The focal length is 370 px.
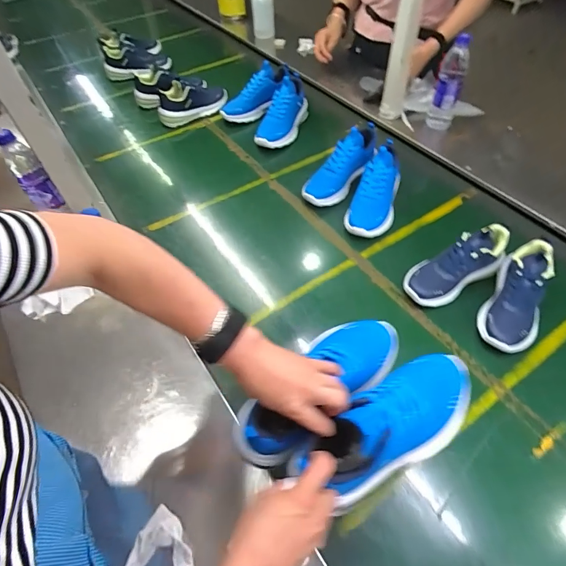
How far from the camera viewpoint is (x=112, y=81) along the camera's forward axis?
1.212m

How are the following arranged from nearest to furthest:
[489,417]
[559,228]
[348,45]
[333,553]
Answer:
[333,553], [489,417], [559,228], [348,45]

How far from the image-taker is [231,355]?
378mm

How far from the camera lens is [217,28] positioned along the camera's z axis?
1.455 metres

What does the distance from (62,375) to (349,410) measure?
51.6 centimetres

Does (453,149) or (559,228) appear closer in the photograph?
(559,228)

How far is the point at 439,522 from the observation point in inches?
20.68

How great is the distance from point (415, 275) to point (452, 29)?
74.4 centimetres

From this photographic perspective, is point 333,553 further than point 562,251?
No

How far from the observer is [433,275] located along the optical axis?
695 mm

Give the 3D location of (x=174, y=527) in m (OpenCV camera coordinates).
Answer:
(-0.138, 0.311, 0.485)

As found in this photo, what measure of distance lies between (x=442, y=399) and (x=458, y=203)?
574 mm

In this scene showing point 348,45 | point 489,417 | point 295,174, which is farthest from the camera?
point 348,45

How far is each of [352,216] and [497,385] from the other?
426mm

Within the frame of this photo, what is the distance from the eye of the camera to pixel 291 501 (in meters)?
0.328

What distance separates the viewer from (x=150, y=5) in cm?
178.3

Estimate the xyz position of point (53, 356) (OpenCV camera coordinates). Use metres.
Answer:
(-0.407, 0.130, 0.667)

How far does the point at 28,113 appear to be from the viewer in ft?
1.762

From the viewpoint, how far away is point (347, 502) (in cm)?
40.9

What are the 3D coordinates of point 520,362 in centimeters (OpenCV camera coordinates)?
(40.4, 13.4, 63.2)

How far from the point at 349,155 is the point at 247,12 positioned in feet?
2.854

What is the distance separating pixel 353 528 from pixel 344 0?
1.379 meters

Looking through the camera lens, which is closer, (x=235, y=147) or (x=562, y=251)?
(x=562, y=251)
